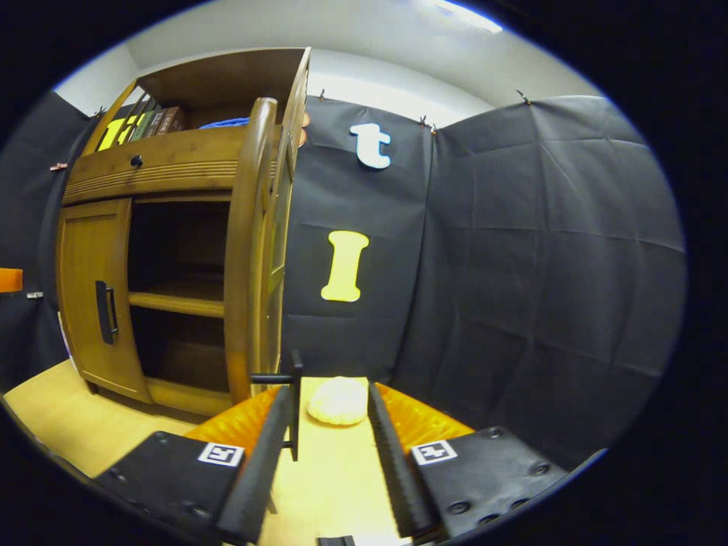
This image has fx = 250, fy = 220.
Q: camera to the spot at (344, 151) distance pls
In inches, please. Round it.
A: Roughly 37in
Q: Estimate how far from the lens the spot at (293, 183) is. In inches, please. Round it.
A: Roughly 35in
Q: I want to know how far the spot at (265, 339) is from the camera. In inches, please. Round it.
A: Roughly 16in
